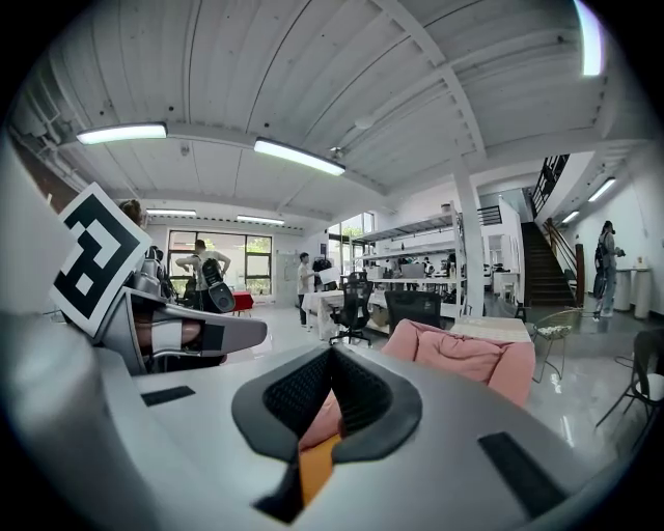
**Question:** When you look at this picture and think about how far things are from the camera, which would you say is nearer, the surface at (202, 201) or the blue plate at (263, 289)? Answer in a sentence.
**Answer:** The camera can't see the blue plate from here.

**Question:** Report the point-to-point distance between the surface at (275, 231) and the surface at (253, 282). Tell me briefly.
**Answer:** 1.80 m

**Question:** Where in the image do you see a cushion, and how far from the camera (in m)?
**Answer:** (454, 356), 0.49 m

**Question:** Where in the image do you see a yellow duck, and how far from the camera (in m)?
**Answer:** I don't see the yellow duck anywhere in the frame.

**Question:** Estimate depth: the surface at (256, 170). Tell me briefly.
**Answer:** Roughly 2.20 m from the viewpoint.

